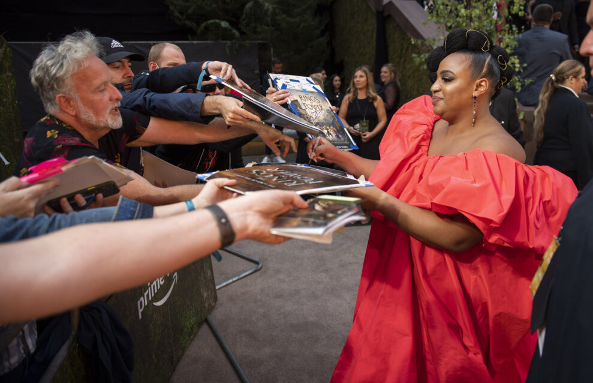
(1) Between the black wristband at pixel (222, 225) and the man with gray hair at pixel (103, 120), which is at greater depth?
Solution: man with gray hair
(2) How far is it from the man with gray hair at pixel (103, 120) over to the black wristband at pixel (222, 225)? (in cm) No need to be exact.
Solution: 70
